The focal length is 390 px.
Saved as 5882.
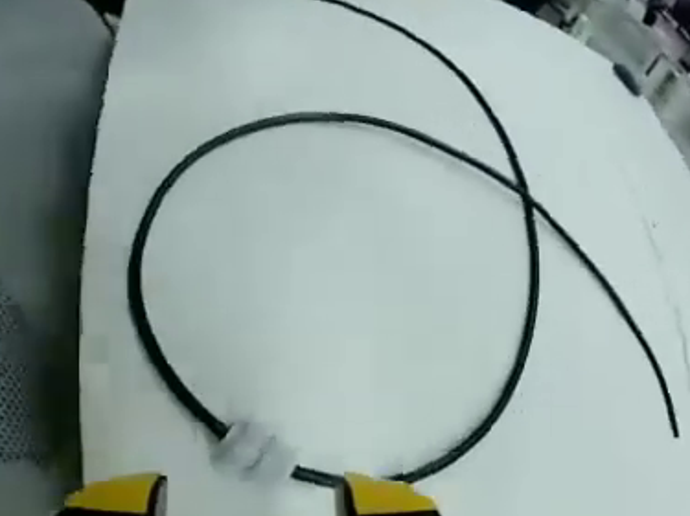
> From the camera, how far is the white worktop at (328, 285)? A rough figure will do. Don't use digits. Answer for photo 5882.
twenty centimetres
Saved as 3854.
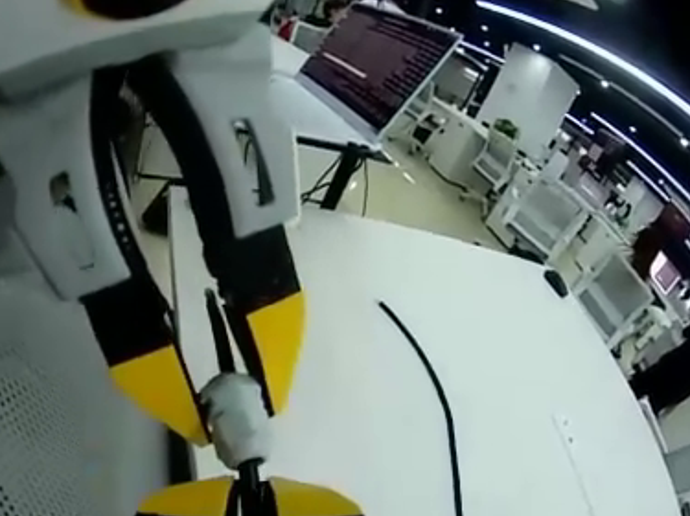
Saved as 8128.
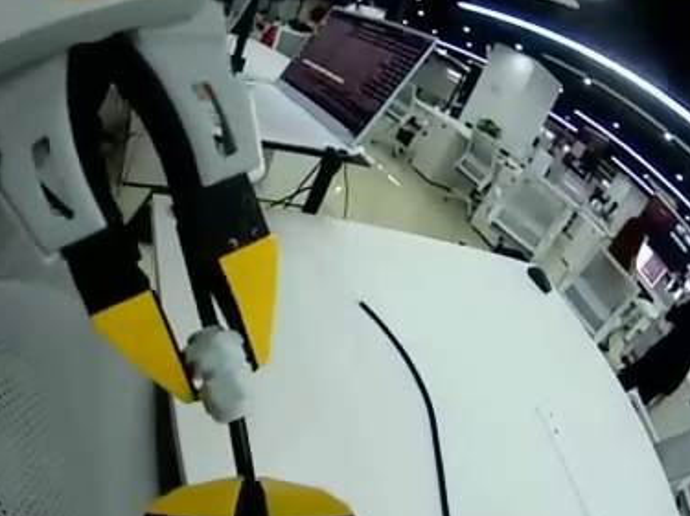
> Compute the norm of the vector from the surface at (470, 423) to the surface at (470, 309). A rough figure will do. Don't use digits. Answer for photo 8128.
twenty-nine centimetres
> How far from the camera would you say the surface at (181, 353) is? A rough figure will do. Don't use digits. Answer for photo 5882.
sixteen centimetres
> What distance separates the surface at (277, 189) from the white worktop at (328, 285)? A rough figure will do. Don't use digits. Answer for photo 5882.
seven centimetres
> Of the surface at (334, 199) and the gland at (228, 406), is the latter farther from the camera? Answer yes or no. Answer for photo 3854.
no
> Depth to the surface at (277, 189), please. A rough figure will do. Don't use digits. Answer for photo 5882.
twenty-two centimetres
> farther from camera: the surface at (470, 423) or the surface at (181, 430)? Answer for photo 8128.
the surface at (470, 423)
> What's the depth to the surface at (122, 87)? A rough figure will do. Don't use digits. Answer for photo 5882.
twenty-three centimetres
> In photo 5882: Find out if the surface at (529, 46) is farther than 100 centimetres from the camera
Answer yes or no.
no
